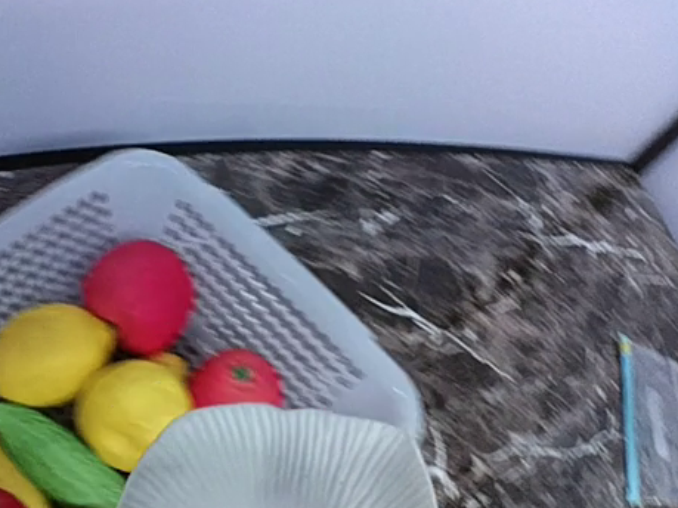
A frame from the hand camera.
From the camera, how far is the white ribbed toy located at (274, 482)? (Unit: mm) about 98 mm
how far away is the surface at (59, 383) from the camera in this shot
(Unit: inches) about 10.2 in
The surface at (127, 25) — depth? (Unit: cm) about 35.3 cm
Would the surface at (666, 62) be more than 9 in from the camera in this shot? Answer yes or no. yes
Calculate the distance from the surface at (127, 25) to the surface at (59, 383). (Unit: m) about 0.277 m
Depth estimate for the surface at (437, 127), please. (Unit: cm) about 57.3 cm
